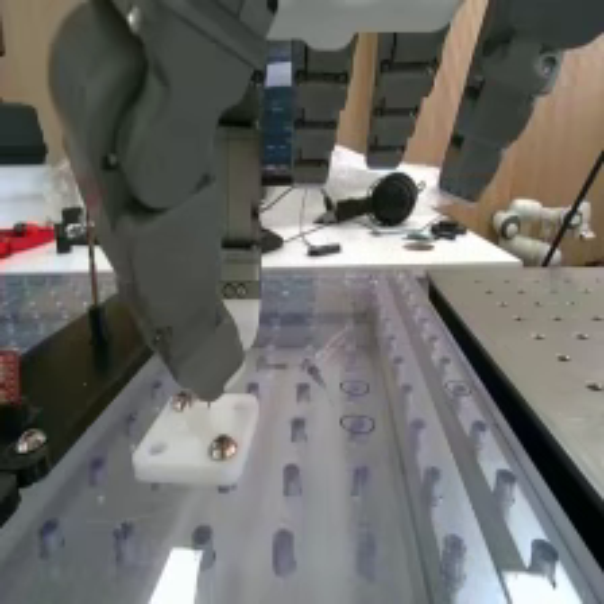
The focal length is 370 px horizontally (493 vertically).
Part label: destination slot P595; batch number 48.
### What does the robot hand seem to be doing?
Gripping or touching a white mounted part

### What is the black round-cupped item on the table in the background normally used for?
It looks like a pair of headphones, which are used for listening to audio.

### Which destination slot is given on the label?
The destination slot is P595.

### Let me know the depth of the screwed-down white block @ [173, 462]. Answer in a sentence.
From where the picture was taken, the screwed-down white block @ [173, 462] is about 12.7 cm away.

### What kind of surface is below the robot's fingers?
It is a clear plastic sheet or panel with rows of holes or dark marks in it.

